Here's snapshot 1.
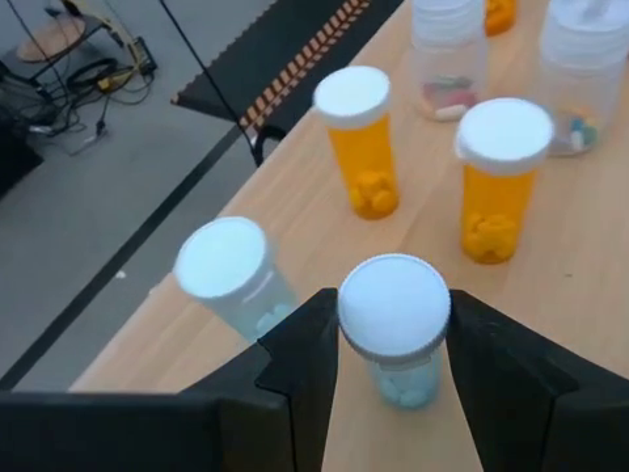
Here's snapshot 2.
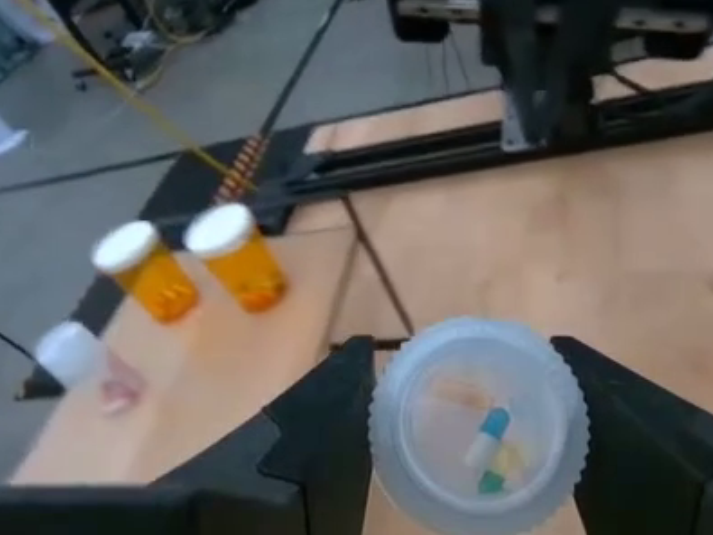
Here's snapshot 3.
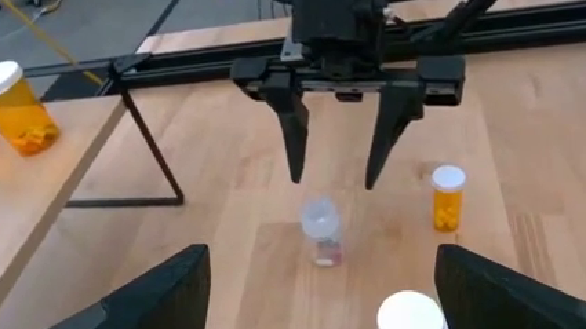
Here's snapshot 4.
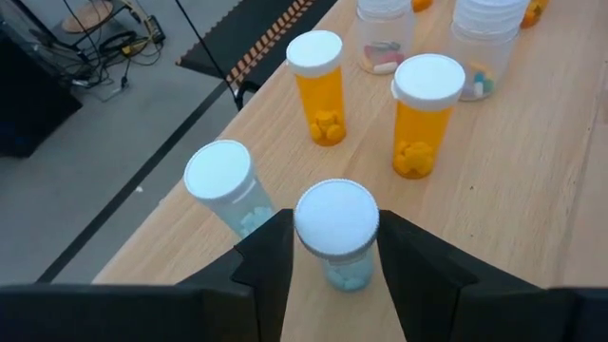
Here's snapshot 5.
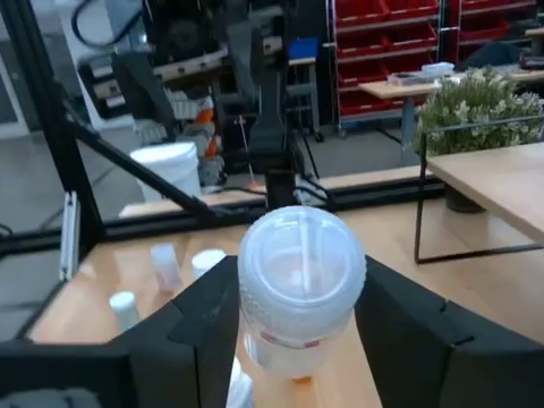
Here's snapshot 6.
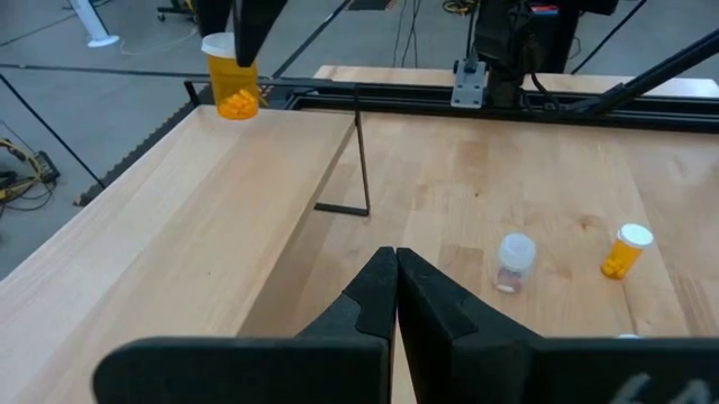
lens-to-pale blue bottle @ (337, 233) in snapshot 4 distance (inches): 4
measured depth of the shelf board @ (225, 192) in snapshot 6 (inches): 12
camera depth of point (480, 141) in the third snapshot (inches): 19
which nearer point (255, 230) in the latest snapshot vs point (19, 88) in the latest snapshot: point (255, 230) in the latest snapshot
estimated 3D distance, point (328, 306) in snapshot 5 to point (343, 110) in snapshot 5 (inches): 180
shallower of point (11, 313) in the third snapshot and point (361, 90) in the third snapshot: point (361, 90) in the third snapshot
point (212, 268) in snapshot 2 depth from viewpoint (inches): 16
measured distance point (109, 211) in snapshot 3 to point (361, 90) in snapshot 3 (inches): 13
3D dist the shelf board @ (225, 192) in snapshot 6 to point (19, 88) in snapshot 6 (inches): 152
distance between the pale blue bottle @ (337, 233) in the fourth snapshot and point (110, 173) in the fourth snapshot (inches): 70
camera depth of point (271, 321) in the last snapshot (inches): 15
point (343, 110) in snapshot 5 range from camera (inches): 175
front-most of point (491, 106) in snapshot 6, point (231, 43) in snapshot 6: point (231, 43) in snapshot 6
